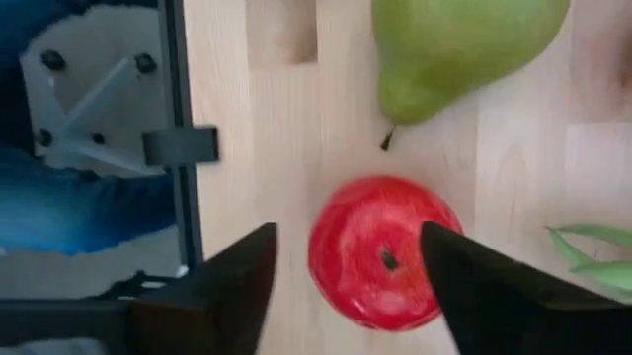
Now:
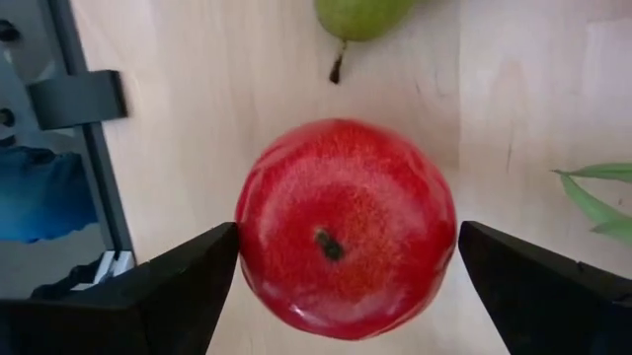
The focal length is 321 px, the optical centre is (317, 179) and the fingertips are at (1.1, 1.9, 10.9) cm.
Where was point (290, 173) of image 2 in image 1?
[366, 209]
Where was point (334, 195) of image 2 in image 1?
[395, 228]
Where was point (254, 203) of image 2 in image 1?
[336, 226]
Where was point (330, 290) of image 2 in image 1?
[386, 290]
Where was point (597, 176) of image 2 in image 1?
[577, 232]
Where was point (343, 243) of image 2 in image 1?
[398, 260]
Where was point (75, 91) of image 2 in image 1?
[181, 139]
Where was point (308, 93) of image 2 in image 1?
[363, 154]
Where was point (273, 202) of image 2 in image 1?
[352, 227]
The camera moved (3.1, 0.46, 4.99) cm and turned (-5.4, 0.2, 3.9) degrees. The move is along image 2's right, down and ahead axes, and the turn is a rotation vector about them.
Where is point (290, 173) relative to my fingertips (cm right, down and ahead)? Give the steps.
Same point in image 1: (366, 209)
Lens distortion: small
Without the rotation = (366, 209) rotated by (5.4, -0.2, -3.9) degrees = (366, 175)
Shift in x = 366 - 290 = 76 px
Pixels from centre = 366 - 317 = 49 px
Depth = (focal length * move right - pixels from centre * move ahead) / shift = (321 * 3.1 - 49 * 4.99) / 76 = (995.1 - 244.51) / 76 = 750.59 / 76 = 9.9 cm
Right of the camera = (x - centre x) * depth / focal length = (290 - 317) * 9.9 / 321 = -0.8 cm
Down from the camera = (y - centre y) * depth / focal length = (173 - 179) * 9.9 / 321 = -0.2 cm
Offset = (right, down, depth) - fingertips = (-0.8, -0.2, 9.9) - (1.1, 1.9, 10.9) = (-1.9, -2.1, -1.0) cm
Between the fingers? no
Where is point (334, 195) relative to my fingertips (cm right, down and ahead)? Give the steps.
Same point in image 1: (395, 228)
Lens distortion: small
Without the rotation = (395, 228) rotated by (5.4, -0.2, -3.9) degrees = (395, 192)
Shift in x = 395 - 334 = 61 px
Pixels from centre = 395 - 317 = 78 px
Depth = (focal length * move right - pixels from centre * move ahead) / shift = (321 * 3.1 - 78 * 4.99) / 61 = (995.1 - 389.22) / 61 = 605.88 / 61 = 9.9 cm
Right of the camera = (x - centre x) * depth / focal length = (334 - 317) * 9.9 / 321 = 0.5 cm
Down from the camera = (y - centre y) * depth / focal length = (195 - 179) * 9.9 / 321 = 0.5 cm
Offset = (right, down, depth) - fingertips = (0.5, 0.5, 9.9) - (1.1, 1.9, 10.9) = (-0.6, -1.4, -1.0) cm
Between the fingers? maybe
